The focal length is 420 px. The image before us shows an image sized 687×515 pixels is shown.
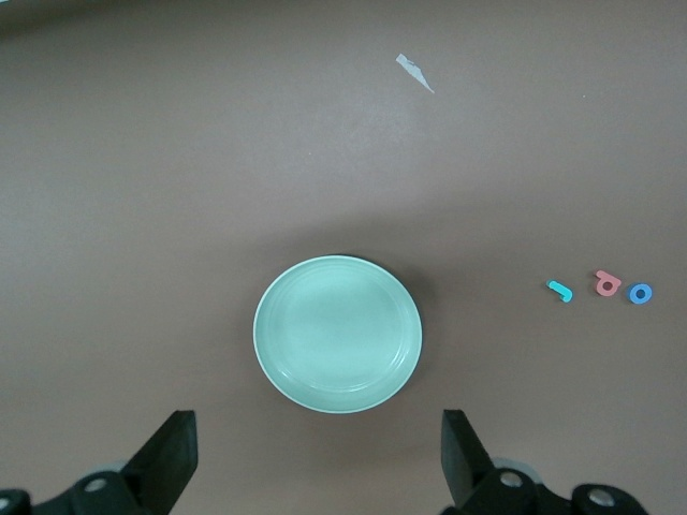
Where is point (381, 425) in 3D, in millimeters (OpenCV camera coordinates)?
(45, 210, 533)

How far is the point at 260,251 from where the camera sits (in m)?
0.494

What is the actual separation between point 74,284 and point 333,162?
35.4 centimetres

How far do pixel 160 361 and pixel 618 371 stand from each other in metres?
0.572

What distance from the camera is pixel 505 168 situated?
46.5 centimetres

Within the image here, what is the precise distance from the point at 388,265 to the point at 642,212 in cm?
29.5

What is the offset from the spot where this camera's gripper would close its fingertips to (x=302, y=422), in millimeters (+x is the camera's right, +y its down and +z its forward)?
(-47, 145, 372)

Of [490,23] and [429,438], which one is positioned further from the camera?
[429,438]

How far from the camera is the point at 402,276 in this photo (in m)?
0.494

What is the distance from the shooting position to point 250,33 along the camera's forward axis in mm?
447

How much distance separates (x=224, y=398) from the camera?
0.534 m

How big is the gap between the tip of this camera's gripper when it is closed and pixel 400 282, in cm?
34.1

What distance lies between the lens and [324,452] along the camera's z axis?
0.544 metres

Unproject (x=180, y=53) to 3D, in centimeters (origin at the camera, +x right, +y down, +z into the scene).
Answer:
(-18.2, -23.0, 45.4)

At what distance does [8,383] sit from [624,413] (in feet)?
2.605

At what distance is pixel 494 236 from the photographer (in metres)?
0.480

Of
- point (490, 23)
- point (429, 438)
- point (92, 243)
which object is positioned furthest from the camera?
point (429, 438)

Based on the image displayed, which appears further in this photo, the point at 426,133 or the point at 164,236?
the point at 164,236

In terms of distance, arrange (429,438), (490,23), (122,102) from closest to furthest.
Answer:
(490,23)
(122,102)
(429,438)

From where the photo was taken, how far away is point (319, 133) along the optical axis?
0.465m

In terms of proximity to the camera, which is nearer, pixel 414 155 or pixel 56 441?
pixel 414 155

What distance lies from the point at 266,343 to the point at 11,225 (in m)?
0.342

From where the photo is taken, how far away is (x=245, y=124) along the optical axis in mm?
466

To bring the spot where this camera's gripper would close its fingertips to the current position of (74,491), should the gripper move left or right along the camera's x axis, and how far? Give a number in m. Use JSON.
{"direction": "left", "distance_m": 0.057}

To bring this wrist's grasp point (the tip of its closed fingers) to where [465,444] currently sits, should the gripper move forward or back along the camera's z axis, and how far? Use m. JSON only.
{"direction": "back", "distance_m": 0.041}

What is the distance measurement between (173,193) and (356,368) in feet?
0.991

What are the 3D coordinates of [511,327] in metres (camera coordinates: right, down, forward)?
(0.199, 0.079, 0.501)
